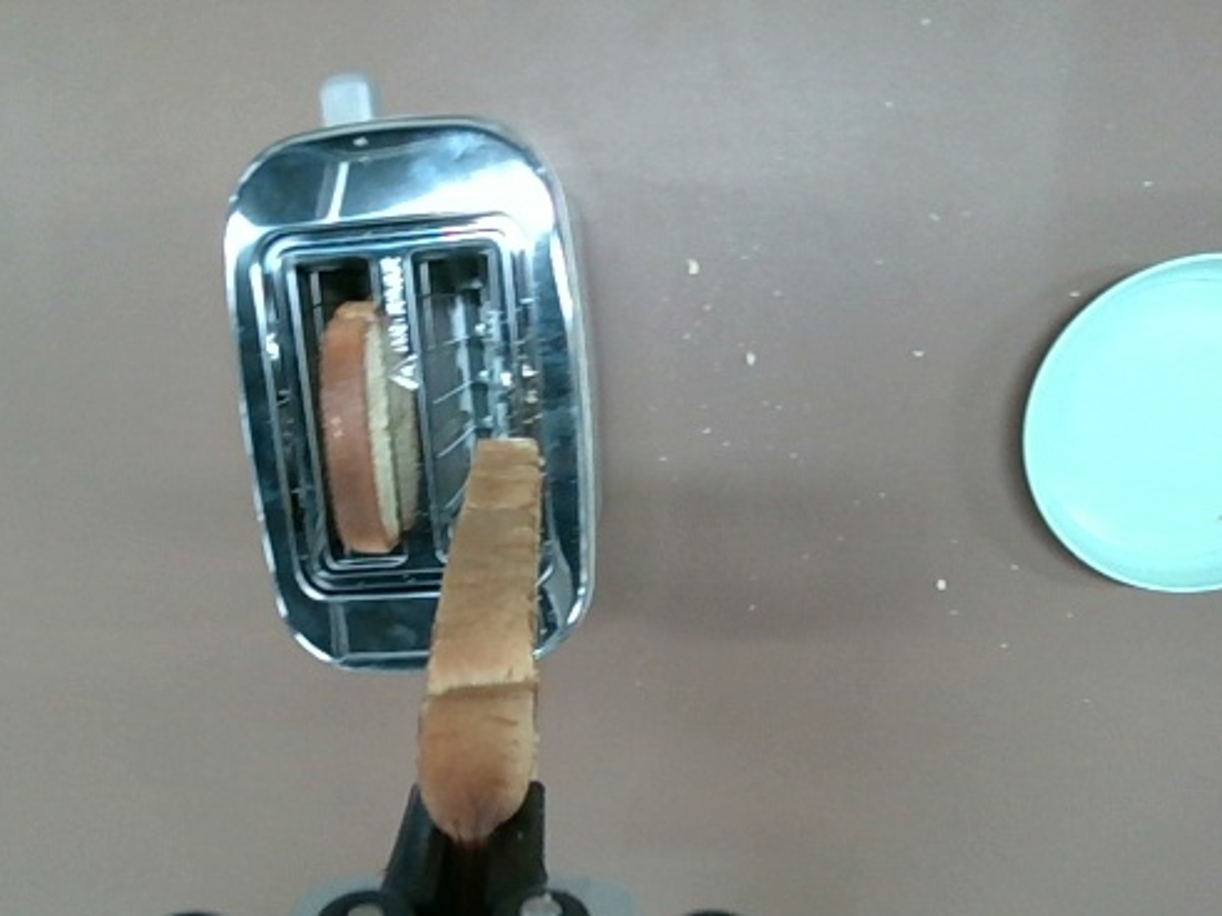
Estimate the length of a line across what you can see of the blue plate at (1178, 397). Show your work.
Actual size ≈ 19.5 cm
Opposite edges: (1173, 262), (1173, 591)
Apparent size = 591 − 262 = 329 px
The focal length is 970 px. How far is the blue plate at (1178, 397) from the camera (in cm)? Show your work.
Distance = focal length × actual size ÷ apparent size = 970 × 19.5 ÷ 329 = 57.5 cm
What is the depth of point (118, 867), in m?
0.696
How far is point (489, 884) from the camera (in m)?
0.128
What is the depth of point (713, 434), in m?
0.598
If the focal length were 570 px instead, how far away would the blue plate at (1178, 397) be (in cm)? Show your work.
Distance = focal length × actual size ÷ apparent size = 570 × 19.5 ÷ 329 = 33.8 cm
